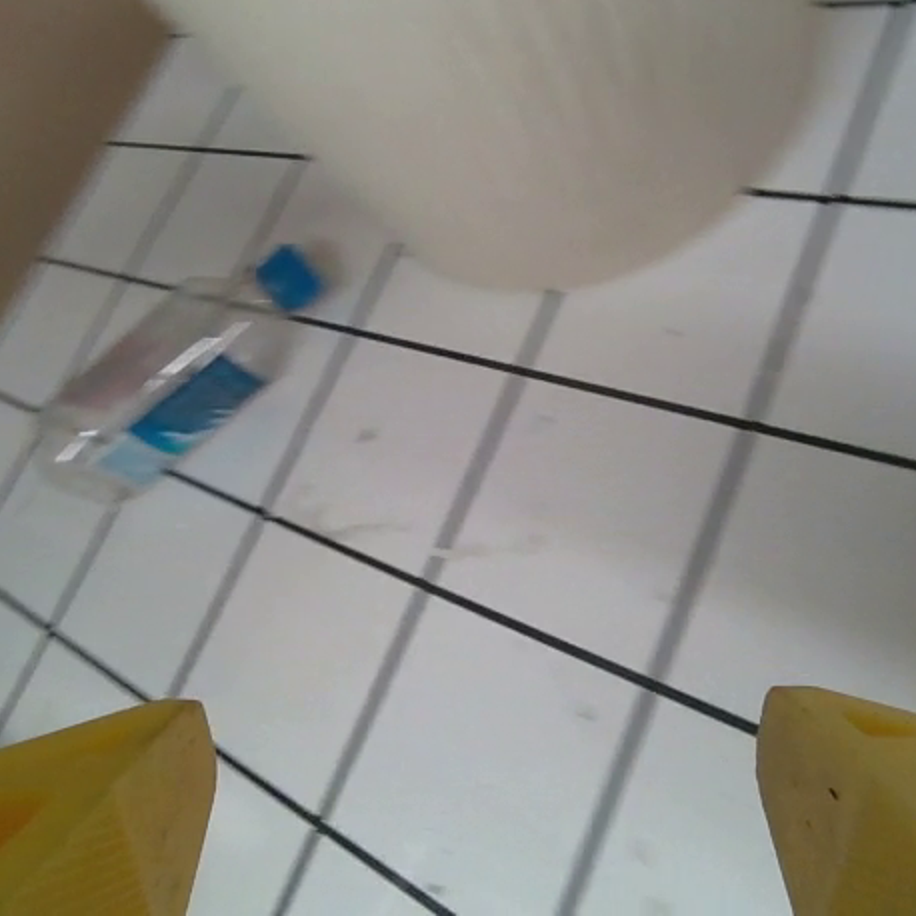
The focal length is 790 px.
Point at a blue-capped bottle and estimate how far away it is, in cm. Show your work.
Position in the image: (175, 387)
Endpoints: (55, 483), (330, 242)
Size in pixels = √((330 - 55)² + (483 - 242)²) = 366 px
True size ≈ 18.8 cm
Depth = focal length × true size / size in pixels = 790 × 18.8 / 366 = 40.6 cm
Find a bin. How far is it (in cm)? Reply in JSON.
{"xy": [505, 97], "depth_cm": 24.0}
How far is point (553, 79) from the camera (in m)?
0.24
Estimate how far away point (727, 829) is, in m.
0.24
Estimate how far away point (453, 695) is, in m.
0.30
